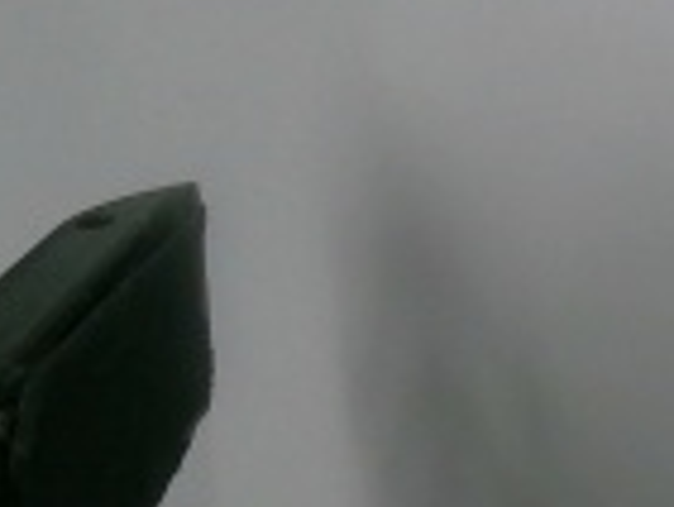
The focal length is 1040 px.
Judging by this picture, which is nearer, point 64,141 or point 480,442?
point 480,442

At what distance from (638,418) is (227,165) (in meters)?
0.063

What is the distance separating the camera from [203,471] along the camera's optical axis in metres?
0.137

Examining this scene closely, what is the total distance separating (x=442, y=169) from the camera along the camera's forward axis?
13.3cm

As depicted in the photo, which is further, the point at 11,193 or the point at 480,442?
the point at 11,193

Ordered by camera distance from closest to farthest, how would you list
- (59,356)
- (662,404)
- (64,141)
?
(59,356) → (662,404) → (64,141)

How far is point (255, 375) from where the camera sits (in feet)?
0.449

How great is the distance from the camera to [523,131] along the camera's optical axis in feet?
0.427

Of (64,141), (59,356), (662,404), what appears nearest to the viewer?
(59,356)

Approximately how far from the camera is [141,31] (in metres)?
0.148

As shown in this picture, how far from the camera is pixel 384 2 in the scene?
0.453 ft

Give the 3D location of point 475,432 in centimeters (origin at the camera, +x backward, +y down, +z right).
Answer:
(-12.7, 2.2, 1.7)

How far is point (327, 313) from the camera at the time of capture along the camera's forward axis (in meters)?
0.135

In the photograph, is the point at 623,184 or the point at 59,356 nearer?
the point at 59,356

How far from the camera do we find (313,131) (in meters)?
0.139

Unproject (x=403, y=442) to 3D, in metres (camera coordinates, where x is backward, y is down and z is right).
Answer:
(-0.130, 0.023, 0.009)

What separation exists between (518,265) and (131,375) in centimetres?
5.8

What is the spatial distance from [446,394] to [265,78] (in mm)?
49

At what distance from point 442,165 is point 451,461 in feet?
0.122

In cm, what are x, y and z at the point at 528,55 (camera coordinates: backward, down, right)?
(-13.1, -2.6, 2.5)

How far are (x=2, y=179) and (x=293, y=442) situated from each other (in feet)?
0.182

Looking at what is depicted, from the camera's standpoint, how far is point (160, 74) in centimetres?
14.6
